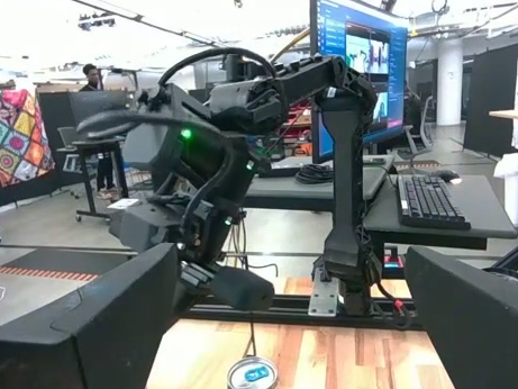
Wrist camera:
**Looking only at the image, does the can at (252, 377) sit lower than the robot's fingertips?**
Yes.

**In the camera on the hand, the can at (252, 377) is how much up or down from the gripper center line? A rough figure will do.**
Down: 0.24 meters.

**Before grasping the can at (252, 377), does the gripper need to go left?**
Yes.

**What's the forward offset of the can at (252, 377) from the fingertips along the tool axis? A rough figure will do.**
0.18 meters.

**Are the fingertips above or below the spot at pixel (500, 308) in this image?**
Above.

